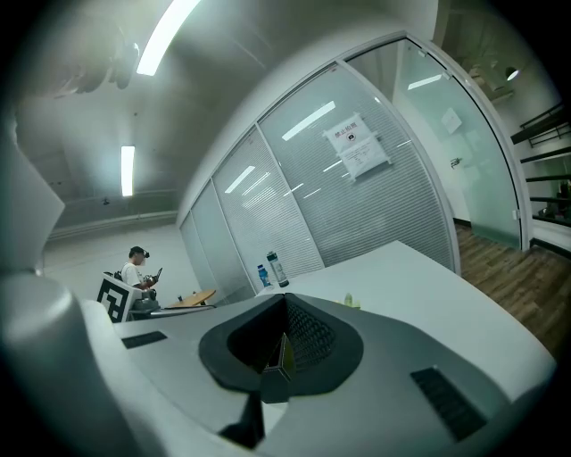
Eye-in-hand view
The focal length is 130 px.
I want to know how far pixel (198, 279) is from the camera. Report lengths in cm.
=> 302.7 cm
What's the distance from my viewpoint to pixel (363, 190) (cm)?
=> 93.8 cm
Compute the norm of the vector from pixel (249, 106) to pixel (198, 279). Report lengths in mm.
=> 3818 mm
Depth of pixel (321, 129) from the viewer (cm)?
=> 101.0 cm
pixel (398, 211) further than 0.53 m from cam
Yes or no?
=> yes
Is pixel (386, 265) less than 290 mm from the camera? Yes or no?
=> no
